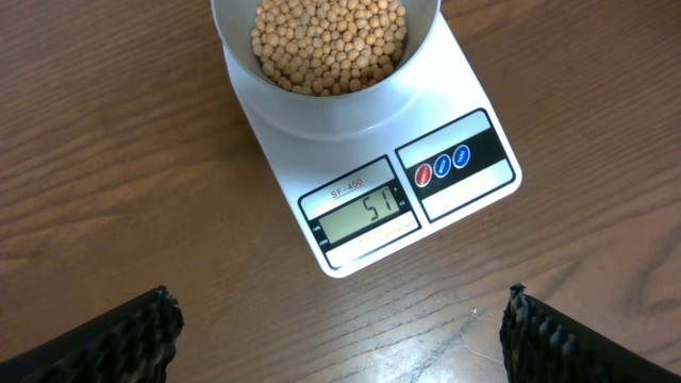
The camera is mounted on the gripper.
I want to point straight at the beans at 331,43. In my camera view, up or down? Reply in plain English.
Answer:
In my own camera frame, to point at the beans at 331,43 I have to go up.
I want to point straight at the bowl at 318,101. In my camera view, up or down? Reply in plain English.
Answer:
In my own camera frame, to point at the bowl at 318,101 I have to go up.
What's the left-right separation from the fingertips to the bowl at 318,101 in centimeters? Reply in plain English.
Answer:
Seen from the wrist camera, the bowl at 318,101 is offset from the fingertips by 1.4 centimeters to the left.
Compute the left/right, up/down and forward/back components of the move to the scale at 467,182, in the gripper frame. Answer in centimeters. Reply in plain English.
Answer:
The TCP reaches the scale at 467,182 after a tool-frame translation of 8.4 centimeters to the right, 2.4 centimeters down and 14.2 centimeters forward.
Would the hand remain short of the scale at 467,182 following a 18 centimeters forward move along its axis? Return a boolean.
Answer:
False
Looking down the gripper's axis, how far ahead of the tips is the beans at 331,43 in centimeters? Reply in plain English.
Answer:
The approach-axis offset between the TCP and the beans at 331,43 is 15.7 centimeters.
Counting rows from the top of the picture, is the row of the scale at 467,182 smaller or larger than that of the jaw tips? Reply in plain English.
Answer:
The row number is smaller for the scale at 467,182.
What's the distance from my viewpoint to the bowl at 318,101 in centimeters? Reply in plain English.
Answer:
The depth of the bowl at 318,101 is 19.3 centimeters.
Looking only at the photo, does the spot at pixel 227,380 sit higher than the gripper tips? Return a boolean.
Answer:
False.
